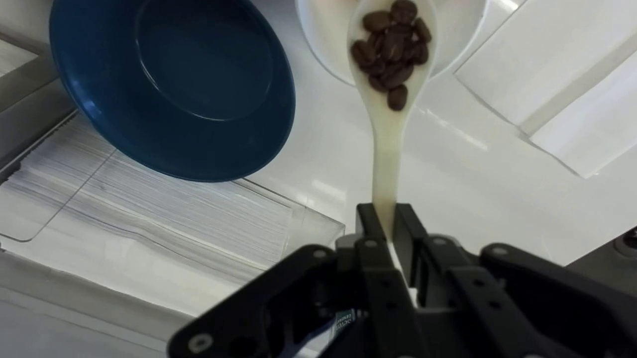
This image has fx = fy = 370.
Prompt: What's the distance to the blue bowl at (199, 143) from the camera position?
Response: The depth is 33.3 cm.

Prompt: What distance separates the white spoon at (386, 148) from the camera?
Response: The depth is 16.5 cm.

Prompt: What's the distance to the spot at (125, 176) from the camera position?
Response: It's roughly 33.1 cm from the lens.

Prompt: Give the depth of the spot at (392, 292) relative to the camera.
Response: The spot at (392, 292) sits about 9.4 cm away.

